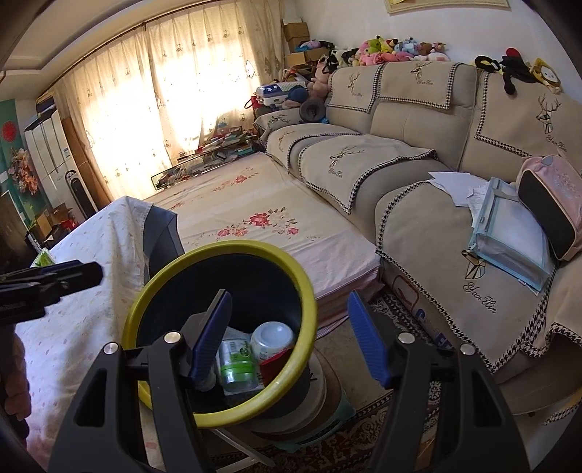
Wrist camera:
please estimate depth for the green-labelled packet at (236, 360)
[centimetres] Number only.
26.7
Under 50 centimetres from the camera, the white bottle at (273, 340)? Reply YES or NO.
YES
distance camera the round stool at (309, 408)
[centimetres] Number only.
31.4
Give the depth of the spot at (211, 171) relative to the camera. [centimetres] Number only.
217.6
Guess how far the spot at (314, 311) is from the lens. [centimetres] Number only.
18.8
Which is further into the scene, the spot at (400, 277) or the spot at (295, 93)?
spot at (295, 93)
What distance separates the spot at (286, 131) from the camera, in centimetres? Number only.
157.1
